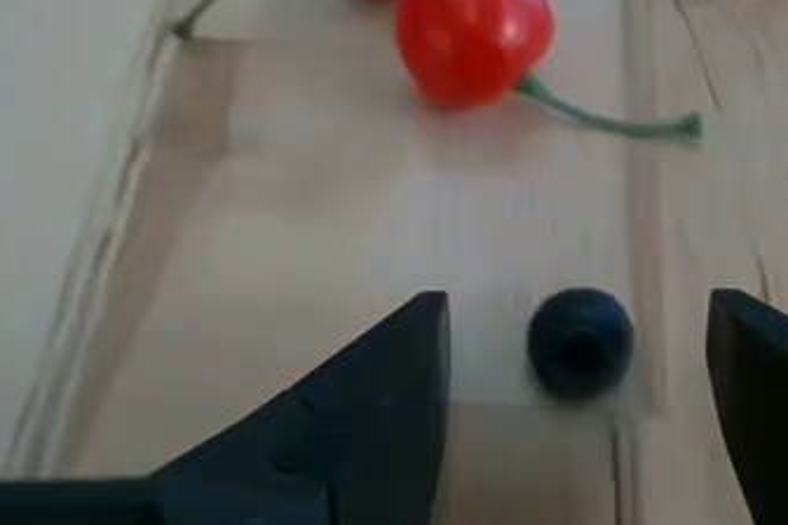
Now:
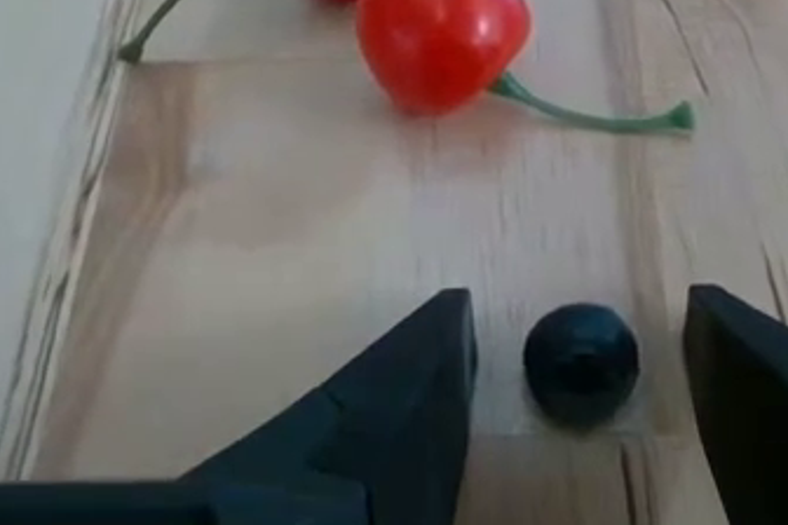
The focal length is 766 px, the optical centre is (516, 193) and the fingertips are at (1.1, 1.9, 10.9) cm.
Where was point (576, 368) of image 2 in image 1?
[576, 346]
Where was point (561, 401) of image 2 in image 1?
[560, 379]
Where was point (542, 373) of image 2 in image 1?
[544, 350]
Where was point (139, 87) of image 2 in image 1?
[188, 61]
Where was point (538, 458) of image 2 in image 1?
[534, 429]
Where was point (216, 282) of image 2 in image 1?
[247, 249]
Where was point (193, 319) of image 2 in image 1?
[220, 289]
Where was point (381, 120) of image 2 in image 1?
[410, 111]
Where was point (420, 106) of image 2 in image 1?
[449, 100]
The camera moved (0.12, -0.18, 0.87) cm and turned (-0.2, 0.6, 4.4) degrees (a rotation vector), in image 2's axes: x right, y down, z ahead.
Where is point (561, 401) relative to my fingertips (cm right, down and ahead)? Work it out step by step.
Match in image 1: (560, 379)
Lens distortion: small
Without the rotation = (560, 379) rotated by (0.2, -0.6, -4.4) degrees = (566, 372)
Disparity in y = 372 - 401 = -29 px
Pixels from centre = 372 - 193 = 179 px
Depth = (focal length * move down - pixels from centre * move ahead) / disparity = (766 * (-0.18) - 179 * 0.87) / (-29) = (-137.88 - 155.73) / (-29) = -293.61 / (-29) = 10.1 cm
Right of the camera = (x - centre x) * depth / focal length = (561 - 516) * 10.1 / 766 = 0.6 cm
Down from the camera = (y - centre y) * depth / focal length = (401 - 193) * 10.1 / 766 = 2.7 cm
Offset = (right, down, depth) - fingertips = (0.6, 2.7, 10.1) - (1.1, 1.9, 10.9) = (-0.5, 0.8, -0.8) cm
If I closed now, would that point be between the fingertips? yes
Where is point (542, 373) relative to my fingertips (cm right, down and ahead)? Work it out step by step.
Match in image 1: (544, 350)
Lens distortion: small
Without the rotation = (544, 350) rotated by (0.2, -0.6, -4.4) degrees = (548, 345)
Disparity in y = 345 - 373 = -28 px
Pixels from centre = 345 - 193 = 152 px
Depth = (focal length * move down - pixels from centre * move ahead) / disparity = (766 * (-0.18) - 152 * 0.87) / (-28) = (-137.88 - 132.24) / (-28) = -270.12 / (-28) = 9.6 cm
Right of the camera = (x - centre x) * depth / focal length = (542 - 516) * 9.6 / 766 = 0.3 cm
Down from the camera = (y - centre y) * depth / focal length = (373 - 193) * 9.6 / 766 = 2.3 cm
Offset = (right, down, depth) - fingertips = (0.3, 2.3, 9.6) - (1.1, 1.9, 10.9) = (-0.8, 0.4, -1.3) cm
If I closed now, would that point be between the fingertips? yes
